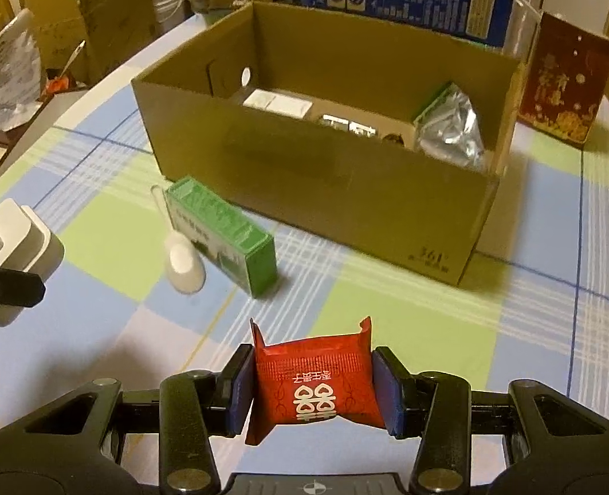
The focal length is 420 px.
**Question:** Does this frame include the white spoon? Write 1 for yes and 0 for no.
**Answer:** 1

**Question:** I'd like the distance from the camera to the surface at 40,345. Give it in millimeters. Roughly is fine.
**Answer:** Roughly 329mm.

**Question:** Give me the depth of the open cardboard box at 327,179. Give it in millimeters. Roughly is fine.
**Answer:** Roughly 337mm.

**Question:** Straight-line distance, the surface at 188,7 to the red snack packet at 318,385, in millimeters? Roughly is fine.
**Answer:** roughly 1851mm

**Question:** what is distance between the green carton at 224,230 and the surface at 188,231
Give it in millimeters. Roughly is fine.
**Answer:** Somewhere around 60mm.

